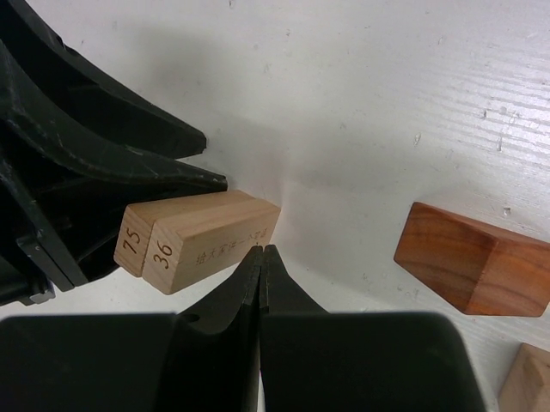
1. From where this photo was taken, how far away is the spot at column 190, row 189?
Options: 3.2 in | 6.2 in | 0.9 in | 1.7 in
6.2 in
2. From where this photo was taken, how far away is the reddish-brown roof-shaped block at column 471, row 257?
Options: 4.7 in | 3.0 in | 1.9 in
4.7 in
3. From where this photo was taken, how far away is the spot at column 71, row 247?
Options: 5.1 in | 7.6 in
5.1 in
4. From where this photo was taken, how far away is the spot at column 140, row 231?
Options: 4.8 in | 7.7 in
4.8 in
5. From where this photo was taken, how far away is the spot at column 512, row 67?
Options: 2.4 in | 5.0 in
5.0 in
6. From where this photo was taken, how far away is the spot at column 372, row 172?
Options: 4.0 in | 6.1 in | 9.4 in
6.1 in
